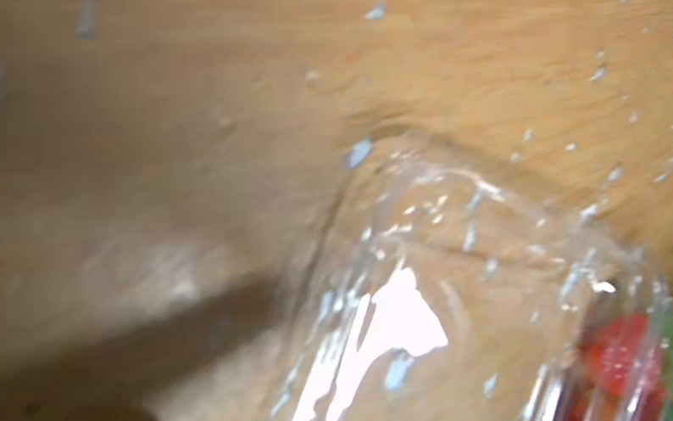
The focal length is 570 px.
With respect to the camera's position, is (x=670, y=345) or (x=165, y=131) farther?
(x=670, y=345)

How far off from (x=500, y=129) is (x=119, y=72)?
94 millimetres

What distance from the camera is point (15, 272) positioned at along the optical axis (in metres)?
0.076

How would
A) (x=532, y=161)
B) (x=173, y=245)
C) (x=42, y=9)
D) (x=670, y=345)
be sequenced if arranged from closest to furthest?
(x=42, y=9) < (x=173, y=245) < (x=532, y=161) < (x=670, y=345)

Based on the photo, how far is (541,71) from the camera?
143 mm

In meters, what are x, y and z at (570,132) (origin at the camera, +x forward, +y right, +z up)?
(0.161, 0.065, 0.021)

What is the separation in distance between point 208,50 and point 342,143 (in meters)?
0.033

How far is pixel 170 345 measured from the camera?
3.79 inches

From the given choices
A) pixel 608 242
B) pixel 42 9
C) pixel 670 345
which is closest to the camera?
pixel 42 9

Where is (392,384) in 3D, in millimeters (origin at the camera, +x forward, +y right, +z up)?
(140, 13, -37)

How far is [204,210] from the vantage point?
92 mm

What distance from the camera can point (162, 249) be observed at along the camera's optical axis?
9.0 centimetres

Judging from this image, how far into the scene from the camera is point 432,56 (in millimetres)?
116

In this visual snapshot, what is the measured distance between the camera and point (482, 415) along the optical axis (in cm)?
17.3

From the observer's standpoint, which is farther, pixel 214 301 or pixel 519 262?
pixel 519 262

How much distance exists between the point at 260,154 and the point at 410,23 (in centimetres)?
3.9

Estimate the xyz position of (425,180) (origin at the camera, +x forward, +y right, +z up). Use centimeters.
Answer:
(12.6, 1.9, 0.7)

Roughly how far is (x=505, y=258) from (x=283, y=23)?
9.4cm

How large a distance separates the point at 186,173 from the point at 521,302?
115 mm

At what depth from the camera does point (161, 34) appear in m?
0.078

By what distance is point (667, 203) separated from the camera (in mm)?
222

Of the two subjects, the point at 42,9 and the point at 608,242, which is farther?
the point at 608,242

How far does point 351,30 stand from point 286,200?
31mm
